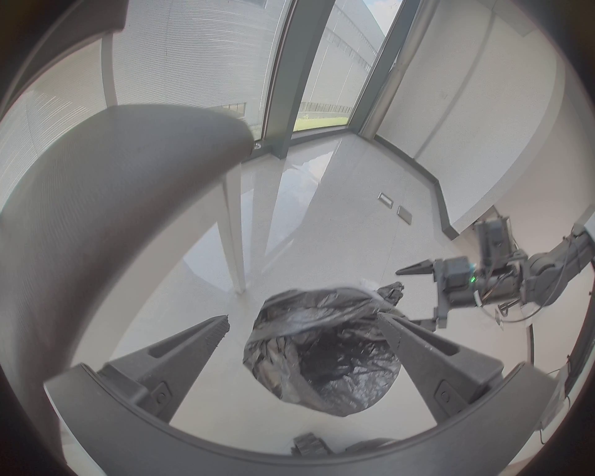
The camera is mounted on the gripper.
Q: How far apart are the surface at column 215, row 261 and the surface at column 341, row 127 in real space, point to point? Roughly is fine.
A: 1866 millimeters
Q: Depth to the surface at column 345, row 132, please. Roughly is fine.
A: 1627 millimeters
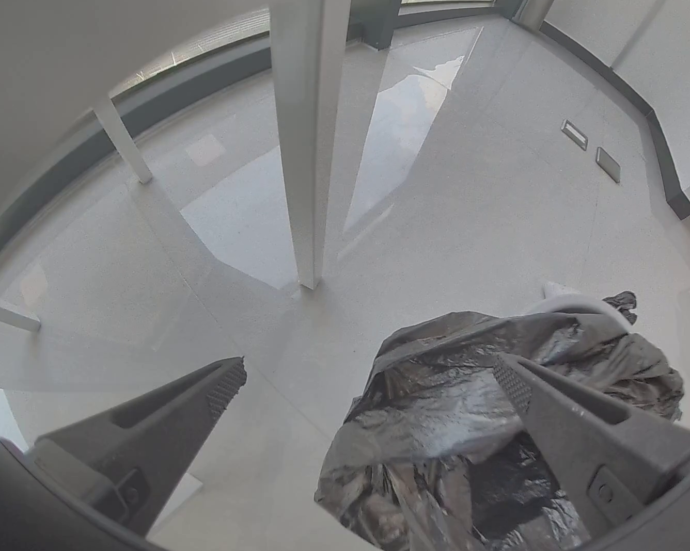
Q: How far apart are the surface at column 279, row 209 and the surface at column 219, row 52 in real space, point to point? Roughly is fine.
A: 453 millimeters
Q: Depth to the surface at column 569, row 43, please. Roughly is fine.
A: 1021 millimeters
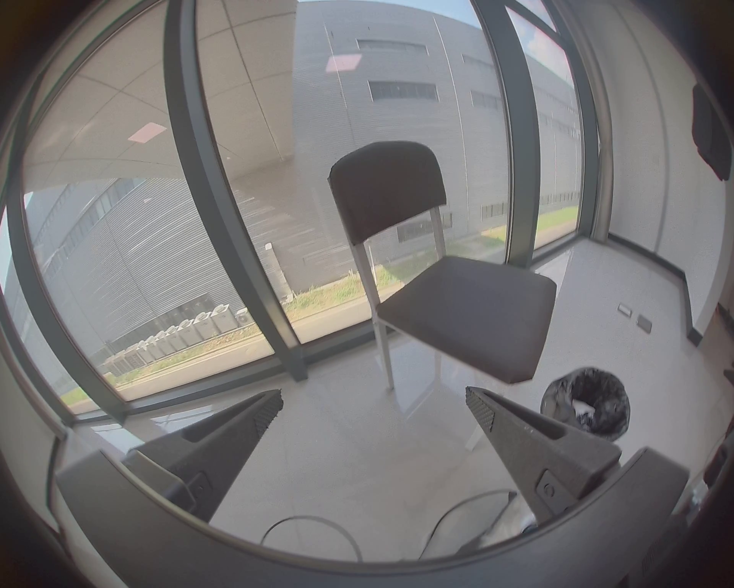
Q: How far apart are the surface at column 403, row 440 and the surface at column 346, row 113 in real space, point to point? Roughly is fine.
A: 1191 millimeters
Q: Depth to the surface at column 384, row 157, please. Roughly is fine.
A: 406 millimeters
